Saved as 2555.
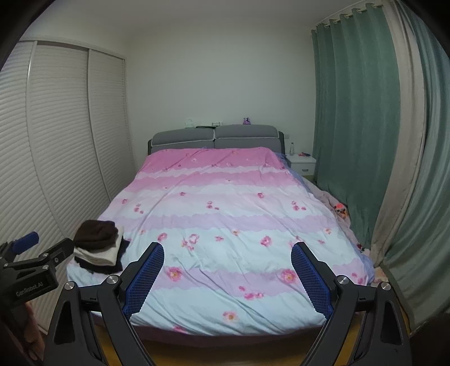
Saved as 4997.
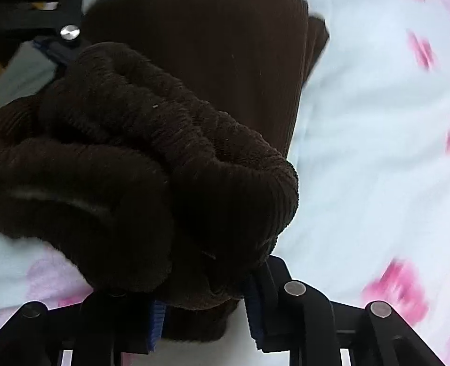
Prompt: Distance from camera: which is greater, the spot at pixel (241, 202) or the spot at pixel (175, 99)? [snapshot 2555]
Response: The spot at pixel (175, 99).

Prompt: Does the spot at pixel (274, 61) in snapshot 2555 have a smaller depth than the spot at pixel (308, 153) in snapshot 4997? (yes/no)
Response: No.

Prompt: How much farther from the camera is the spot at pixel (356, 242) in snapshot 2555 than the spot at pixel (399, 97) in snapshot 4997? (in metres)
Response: 1.09 meters.

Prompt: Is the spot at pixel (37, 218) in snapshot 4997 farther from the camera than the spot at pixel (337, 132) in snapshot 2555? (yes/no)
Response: No.

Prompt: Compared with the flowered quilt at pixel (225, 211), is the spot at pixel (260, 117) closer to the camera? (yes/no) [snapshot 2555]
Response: No.

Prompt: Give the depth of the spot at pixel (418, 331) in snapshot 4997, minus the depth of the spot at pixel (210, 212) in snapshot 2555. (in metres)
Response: -0.88 meters.

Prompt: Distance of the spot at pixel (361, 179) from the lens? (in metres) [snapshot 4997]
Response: 0.22 meters.

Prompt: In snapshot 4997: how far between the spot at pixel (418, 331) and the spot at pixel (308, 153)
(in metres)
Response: 0.19 meters.

